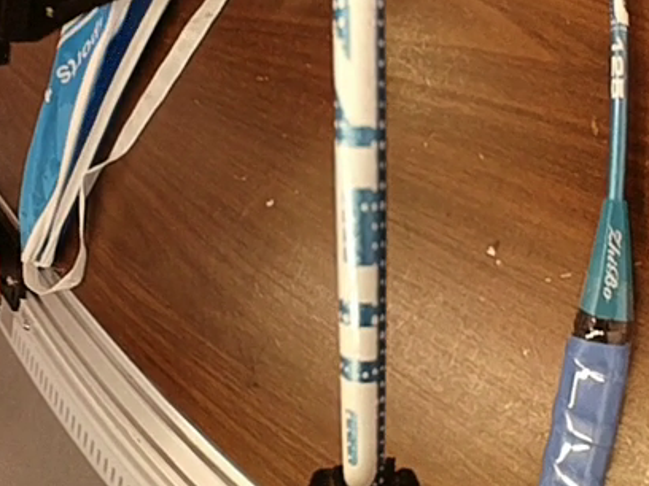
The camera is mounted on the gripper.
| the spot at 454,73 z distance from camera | 22.1 centimetres |
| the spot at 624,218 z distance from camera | 17.0 centimetres |
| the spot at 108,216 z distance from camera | 37.8 centimetres |
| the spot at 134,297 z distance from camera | 36.1 centimetres |
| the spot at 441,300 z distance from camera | 22.9 centimetres |
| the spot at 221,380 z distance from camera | 31.0 centimetres |
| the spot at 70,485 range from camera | 44.1 centimetres |
